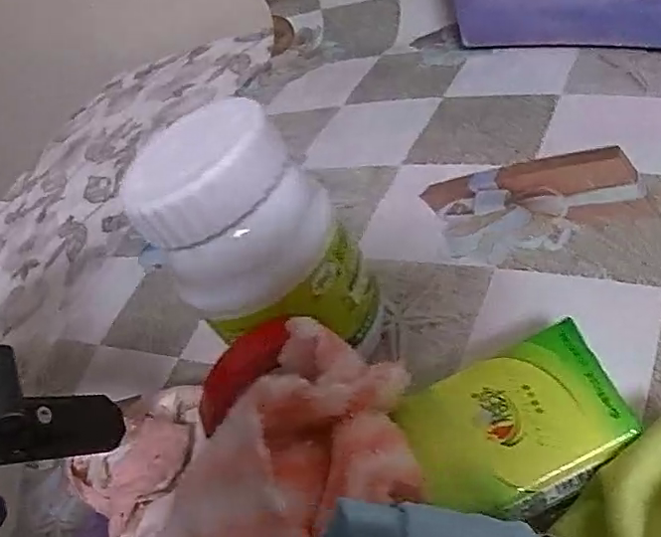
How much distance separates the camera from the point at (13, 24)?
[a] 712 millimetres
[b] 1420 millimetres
a
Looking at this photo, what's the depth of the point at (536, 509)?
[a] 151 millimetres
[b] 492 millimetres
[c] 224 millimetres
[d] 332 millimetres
a
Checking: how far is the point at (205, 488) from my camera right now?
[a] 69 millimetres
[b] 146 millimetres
b
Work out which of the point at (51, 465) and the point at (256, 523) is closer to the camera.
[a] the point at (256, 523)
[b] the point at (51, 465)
a
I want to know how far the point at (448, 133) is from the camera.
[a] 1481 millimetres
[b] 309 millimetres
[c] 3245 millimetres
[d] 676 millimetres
b
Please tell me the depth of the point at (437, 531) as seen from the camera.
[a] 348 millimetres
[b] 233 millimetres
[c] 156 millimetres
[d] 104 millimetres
d
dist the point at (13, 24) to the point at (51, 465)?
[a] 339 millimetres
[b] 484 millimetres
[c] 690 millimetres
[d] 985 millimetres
c
